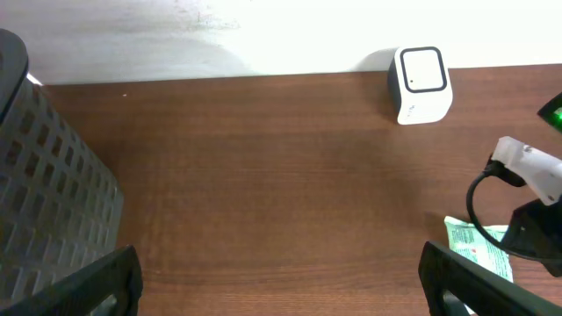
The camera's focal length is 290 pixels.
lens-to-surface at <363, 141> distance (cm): 53.0
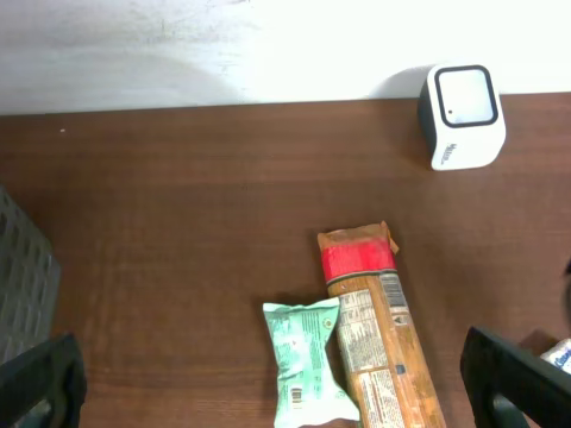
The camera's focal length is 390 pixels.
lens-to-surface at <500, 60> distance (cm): 56.0
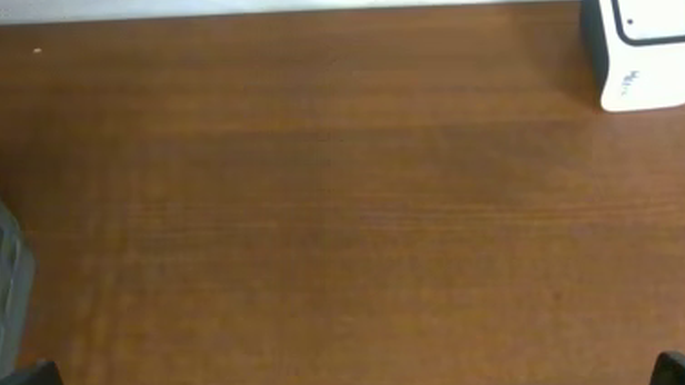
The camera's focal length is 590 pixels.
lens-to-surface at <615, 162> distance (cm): 51.1
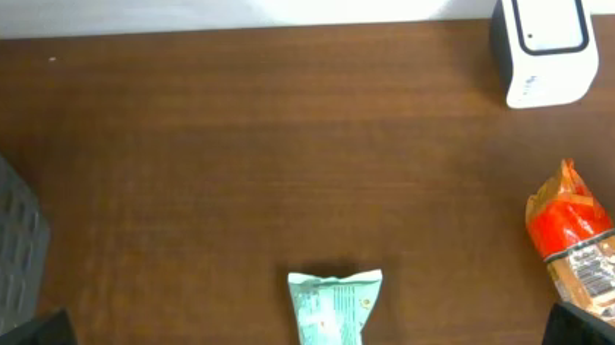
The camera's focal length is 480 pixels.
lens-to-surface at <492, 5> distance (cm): 58.7
